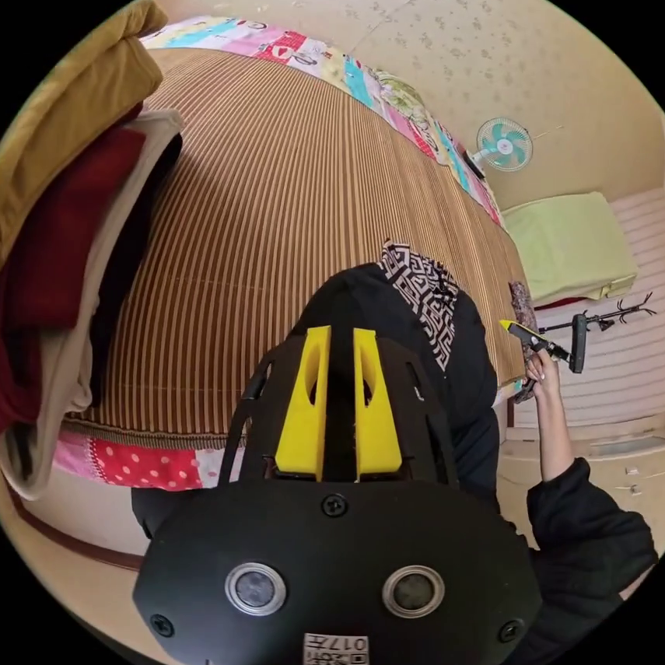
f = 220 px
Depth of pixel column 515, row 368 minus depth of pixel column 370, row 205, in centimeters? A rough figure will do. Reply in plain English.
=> Pixel column 515, row 368 is 28 cm farther back.
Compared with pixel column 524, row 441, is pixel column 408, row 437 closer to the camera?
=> Yes
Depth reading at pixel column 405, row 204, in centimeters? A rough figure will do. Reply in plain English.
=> About 41 cm.
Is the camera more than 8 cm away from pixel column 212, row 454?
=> Yes
